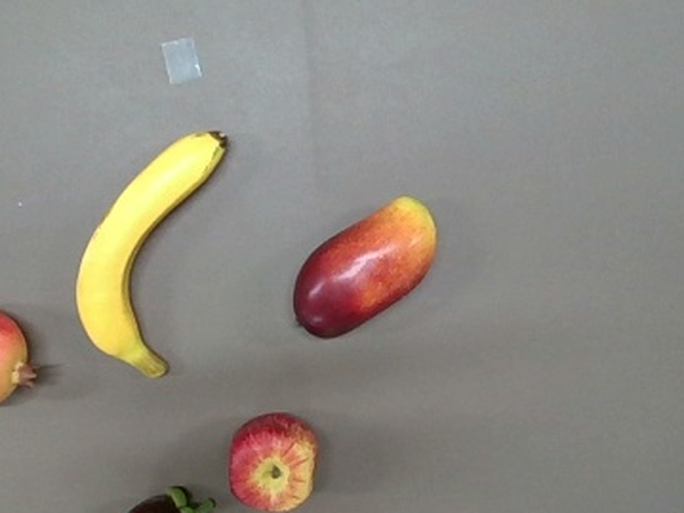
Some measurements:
the oblong red-yellow fruit at 364,269 width - 6.0 centimeters
the apple at 275,447 span across - 6.2 centimeters
object length the oblong red-yellow fruit at 364,269 - 11.4 centimeters
